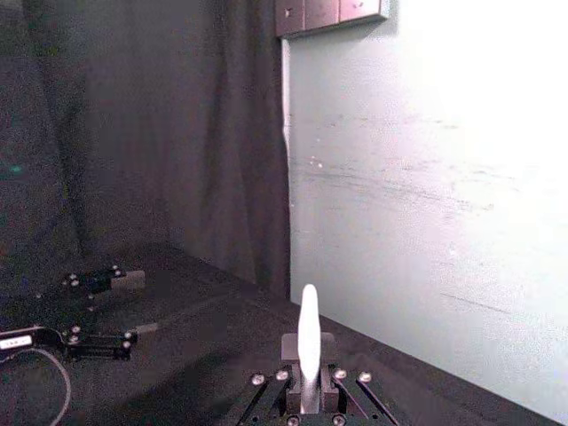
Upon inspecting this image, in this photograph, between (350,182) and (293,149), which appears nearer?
(350,182)

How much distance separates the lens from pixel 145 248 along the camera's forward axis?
805mm

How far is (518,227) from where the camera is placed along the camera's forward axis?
0.595 m

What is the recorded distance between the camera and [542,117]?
1.782 feet

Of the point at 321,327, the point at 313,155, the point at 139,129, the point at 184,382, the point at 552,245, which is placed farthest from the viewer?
the point at 313,155

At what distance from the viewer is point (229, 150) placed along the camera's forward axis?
2.807ft

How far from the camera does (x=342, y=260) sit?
0.860m

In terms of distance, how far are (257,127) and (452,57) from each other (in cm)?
43.8

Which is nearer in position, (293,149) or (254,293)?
(254,293)

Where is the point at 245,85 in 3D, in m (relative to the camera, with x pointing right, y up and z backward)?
(-0.089, 0.301, -0.819)

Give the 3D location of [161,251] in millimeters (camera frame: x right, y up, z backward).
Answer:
(-279, -86, -796)

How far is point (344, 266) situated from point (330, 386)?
74.3cm

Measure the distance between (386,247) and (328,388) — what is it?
675mm

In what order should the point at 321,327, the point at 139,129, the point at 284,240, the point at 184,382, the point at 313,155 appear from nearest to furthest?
1. the point at 184,382
2. the point at 321,327
3. the point at 139,129
4. the point at 313,155
5. the point at 284,240

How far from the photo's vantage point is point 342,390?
0.422 feet

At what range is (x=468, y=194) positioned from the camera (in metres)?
0.638

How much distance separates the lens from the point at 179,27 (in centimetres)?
72.7

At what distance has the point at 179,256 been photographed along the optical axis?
76.3 cm

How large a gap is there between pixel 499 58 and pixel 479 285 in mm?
400

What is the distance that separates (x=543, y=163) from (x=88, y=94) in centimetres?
82.1

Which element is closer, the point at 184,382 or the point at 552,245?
the point at 184,382

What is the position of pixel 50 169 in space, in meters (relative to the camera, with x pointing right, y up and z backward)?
(-0.445, 0.085, -0.661)

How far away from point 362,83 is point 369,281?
44.3 centimetres
